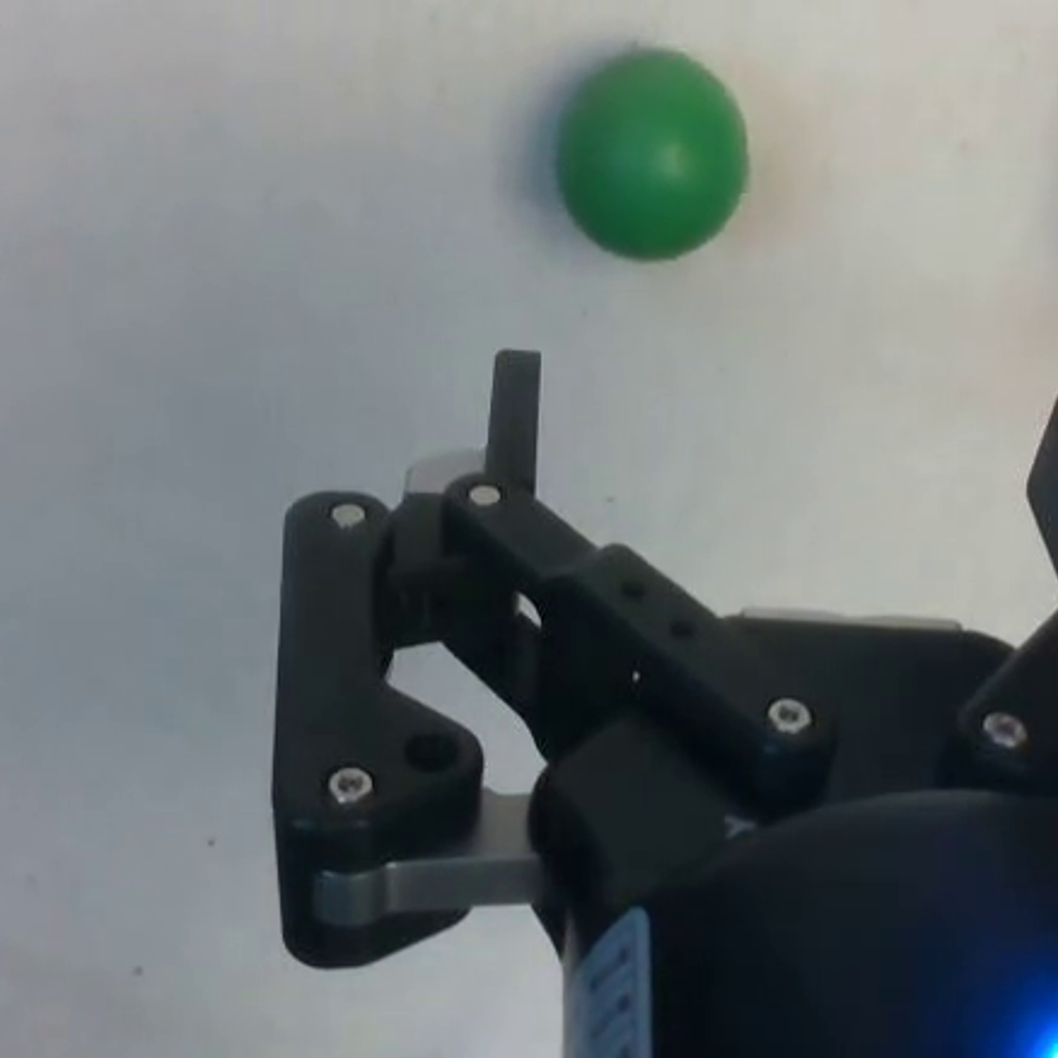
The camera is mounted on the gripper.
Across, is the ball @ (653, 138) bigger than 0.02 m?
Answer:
Yes
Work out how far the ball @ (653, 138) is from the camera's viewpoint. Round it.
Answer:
30 cm
